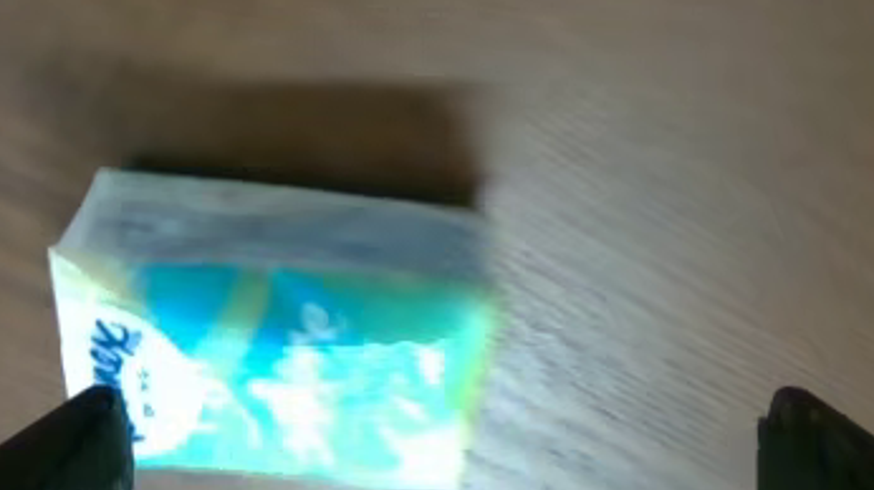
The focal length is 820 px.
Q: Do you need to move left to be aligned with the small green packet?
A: Yes
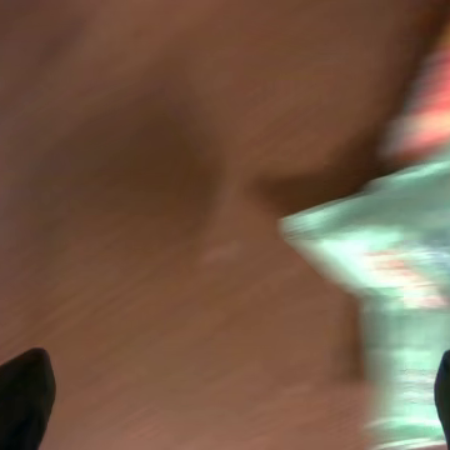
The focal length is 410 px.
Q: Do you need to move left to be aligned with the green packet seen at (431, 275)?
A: No
